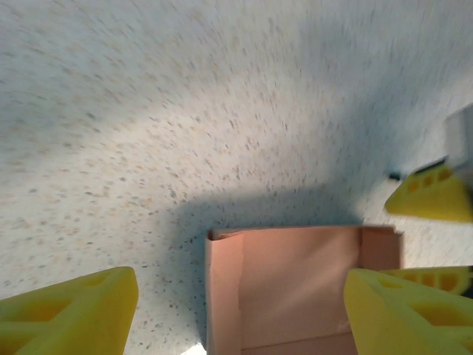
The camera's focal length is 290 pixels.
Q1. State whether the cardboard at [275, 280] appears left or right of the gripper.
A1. right

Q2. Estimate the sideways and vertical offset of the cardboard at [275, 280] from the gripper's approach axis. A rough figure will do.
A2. 3 centimeters to the right; 12 centimeters down

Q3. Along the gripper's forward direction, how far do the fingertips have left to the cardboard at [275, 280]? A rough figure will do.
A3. 11 centimeters

